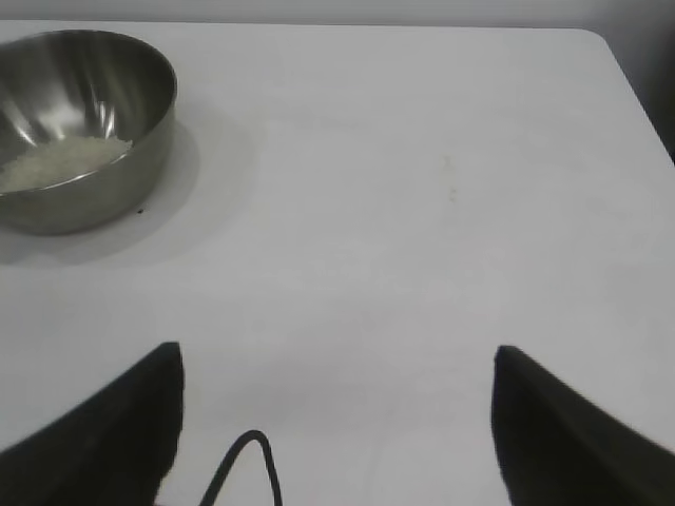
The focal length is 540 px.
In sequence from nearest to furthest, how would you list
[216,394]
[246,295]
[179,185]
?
1. [216,394]
2. [246,295]
3. [179,185]

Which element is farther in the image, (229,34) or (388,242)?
(229,34)

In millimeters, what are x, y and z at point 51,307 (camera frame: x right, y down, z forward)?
(-214, 49, 403)

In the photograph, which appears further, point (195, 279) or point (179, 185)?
point (179, 185)

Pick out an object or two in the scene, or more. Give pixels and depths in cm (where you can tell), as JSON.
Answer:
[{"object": "container", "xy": [79, 115], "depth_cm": 51.1}, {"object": "black cable", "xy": [252, 434]}]

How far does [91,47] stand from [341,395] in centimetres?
37.6

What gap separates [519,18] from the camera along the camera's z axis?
0.696 metres

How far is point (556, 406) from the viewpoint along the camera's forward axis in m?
0.094

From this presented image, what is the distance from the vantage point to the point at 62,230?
418mm

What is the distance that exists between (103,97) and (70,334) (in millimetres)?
235

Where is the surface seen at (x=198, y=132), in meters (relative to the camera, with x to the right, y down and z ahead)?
(-0.141, -0.108, 0.539)

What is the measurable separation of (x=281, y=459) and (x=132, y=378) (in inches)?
10.04

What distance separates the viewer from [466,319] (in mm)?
397

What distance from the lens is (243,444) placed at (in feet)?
1.107

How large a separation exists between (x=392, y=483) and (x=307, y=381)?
8.4 cm

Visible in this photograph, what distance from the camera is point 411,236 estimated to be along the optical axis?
1.477 ft

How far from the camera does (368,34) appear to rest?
666 millimetres

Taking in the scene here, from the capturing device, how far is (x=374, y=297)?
0.409 meters
